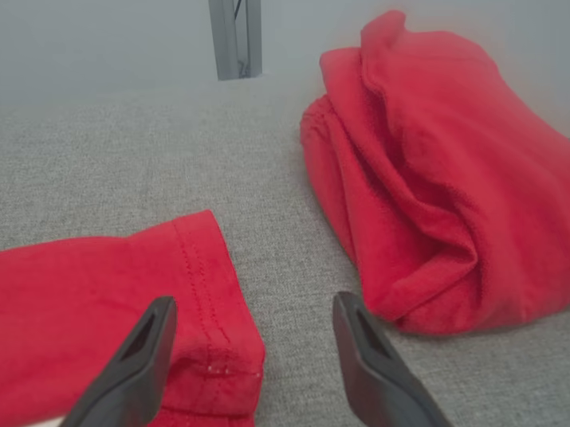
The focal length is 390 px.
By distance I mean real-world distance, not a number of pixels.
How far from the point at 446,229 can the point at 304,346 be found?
0.065 meters

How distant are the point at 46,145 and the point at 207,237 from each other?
0.515 feet

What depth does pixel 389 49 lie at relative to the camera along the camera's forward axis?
8.05 inches

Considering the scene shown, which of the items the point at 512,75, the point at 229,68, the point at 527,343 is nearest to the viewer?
the point at 527,343

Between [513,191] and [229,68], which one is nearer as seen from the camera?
[513,191]

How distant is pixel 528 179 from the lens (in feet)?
0.506

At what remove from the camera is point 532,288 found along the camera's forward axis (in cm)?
14.1

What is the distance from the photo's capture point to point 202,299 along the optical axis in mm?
136

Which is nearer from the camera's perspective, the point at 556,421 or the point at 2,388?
the point at 2,388

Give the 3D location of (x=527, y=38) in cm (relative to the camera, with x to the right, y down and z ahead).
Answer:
(36.7, -26.3, 66.5)

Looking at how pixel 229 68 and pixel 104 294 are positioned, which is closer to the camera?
pixel 104 294

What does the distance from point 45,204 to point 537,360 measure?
23.1 cm

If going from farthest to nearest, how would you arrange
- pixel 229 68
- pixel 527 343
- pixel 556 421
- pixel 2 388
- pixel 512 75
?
pixel 512 75 > pixel 229 68 > pixel 527 343 > pixel 556 421 > pixel 2 388

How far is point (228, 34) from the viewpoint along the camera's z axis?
0.574 m

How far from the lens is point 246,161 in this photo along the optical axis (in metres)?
0.228

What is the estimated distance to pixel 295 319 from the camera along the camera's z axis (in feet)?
0.485

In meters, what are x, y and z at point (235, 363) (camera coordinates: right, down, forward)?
(-0.015, 0.045, 0.113)

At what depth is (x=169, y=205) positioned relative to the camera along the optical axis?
197 mm

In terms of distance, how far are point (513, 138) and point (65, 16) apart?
0.553 m

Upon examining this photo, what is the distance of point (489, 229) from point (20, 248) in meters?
0.183

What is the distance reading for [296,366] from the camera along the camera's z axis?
134mm

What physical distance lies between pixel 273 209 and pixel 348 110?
5.6cm

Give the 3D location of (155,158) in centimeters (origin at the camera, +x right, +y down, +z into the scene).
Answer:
(-7.6, -3.2, 23.0)
